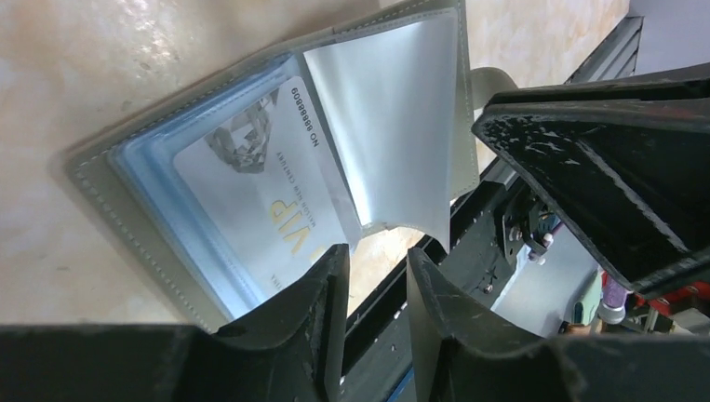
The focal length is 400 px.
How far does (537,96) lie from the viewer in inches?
5.66

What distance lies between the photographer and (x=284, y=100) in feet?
0.477

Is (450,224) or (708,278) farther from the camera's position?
(450,224)

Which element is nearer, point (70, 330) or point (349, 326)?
point (70, 330)

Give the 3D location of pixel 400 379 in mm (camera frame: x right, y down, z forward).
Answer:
(33, 130, 289)

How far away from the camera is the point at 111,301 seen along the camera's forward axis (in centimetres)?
13.3

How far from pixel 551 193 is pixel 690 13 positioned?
53.7 cm

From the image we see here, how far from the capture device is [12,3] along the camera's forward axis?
0.099 meters

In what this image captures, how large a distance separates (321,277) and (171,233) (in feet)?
0.188

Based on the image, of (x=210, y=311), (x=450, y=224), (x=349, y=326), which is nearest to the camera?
(x=210, y=311)

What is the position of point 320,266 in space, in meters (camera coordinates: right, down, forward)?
(-0.010, 0.019, 0.120)

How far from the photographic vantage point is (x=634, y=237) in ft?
0.440

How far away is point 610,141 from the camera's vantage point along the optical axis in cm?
12.2

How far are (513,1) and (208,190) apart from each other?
0.793 feet

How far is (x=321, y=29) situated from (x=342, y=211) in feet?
0.253

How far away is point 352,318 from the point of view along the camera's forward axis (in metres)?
0.239

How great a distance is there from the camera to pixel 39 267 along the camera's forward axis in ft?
0.384

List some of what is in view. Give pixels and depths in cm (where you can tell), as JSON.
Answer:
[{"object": "clear sleeve page", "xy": [393, 130]}, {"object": "white VIP credit card", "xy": [253, 195], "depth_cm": 14.8}]
